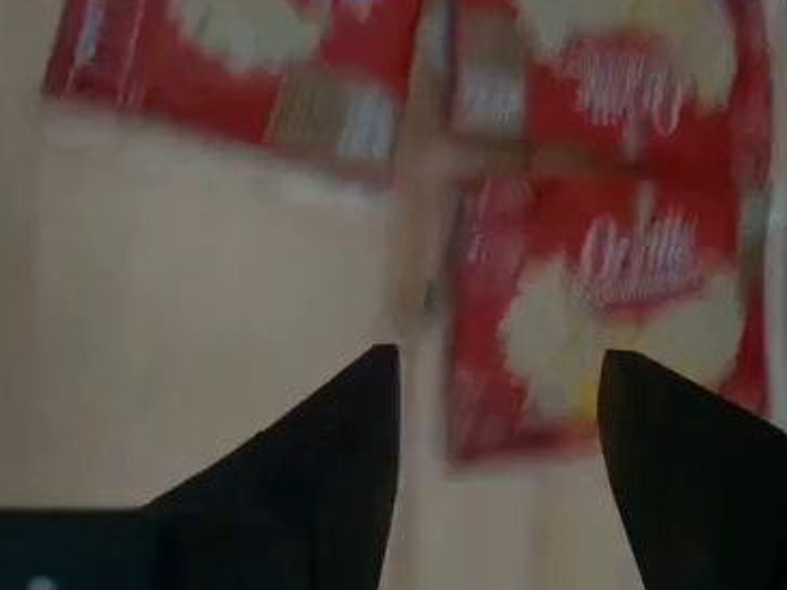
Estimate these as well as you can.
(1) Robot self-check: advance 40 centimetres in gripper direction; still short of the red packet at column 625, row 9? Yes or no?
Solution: No.
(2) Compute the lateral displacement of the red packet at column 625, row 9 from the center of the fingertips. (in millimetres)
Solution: 67 millimetres to the right.
